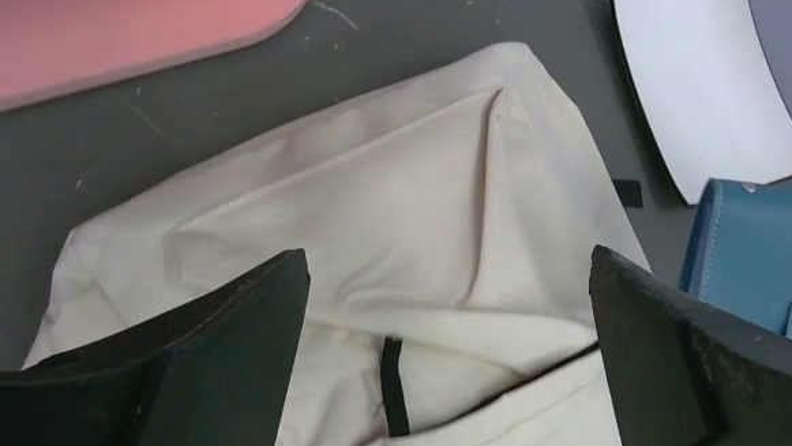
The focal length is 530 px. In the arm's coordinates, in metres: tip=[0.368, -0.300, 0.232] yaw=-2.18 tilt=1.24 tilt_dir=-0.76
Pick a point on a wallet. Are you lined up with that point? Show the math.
Wallet: at (764, 262)
Spot straight below the gripper: (345, 312)
Error right in the image ≈ 0.176 m
Error up in the image ≈ 0.022 m
Image right, in the arm's axes = (cos(yaw), sin(yaw)) = (cos(-2.18), sin(-2.18)) = (-0.572, -0.820)
Image up, in the arm's axes = (-sin(yaw), cos(yaw)) = (0.820, -0.572)
Move = error right × image right + error up × image up = 0.176 × (-0.572, -0.820) + 0.022 × (0.820, -0.572) = (-0.083, -0.157) m
Goal = tip + move = (0.368, -0.300) + (-0.083, -0.157) = (0.285, -0.457) m
Distance to move = √((-0.083)² + (-0.157)²) = 0.178 m
Lined up (within 0.02 m)? 0.178 ≥ 0.02, so no
